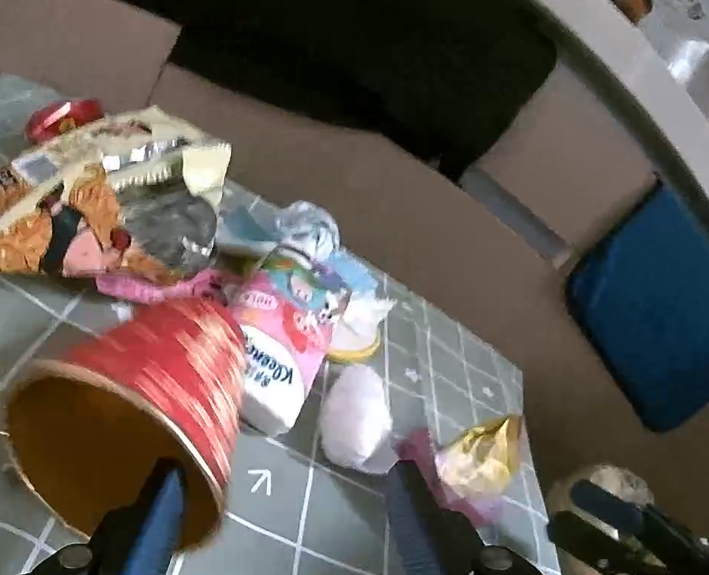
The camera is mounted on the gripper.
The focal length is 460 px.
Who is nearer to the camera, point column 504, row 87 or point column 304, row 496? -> Closer: point column 304, row 496
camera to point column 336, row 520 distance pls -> Somewhere near 19.0 centimeters.
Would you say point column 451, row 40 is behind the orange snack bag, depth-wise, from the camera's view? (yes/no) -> Yes.
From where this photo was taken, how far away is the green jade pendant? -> No green jade pendant in view, so I can't say.
